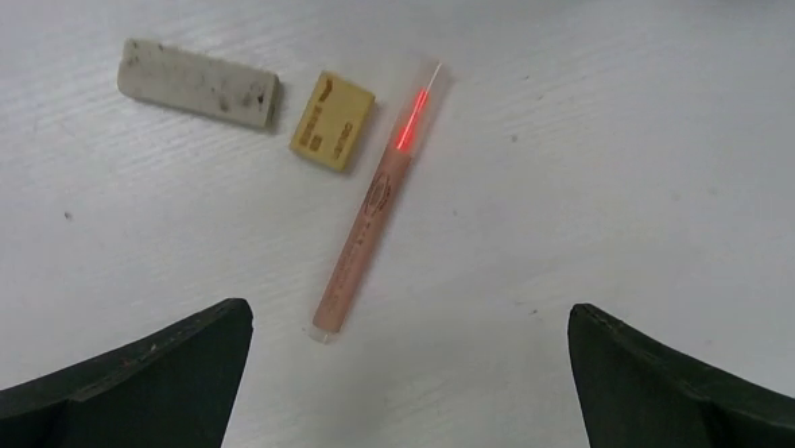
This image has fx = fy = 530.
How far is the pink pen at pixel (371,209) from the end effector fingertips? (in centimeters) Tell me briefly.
Estimated at 6.5 centimetres.
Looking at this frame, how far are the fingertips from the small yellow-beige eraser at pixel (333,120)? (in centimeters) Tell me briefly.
8.5 centimetres.
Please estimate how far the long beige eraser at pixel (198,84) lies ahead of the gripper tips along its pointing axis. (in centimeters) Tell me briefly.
Roughly 8.5 centimetres.
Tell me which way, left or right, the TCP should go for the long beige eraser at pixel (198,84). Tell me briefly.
left
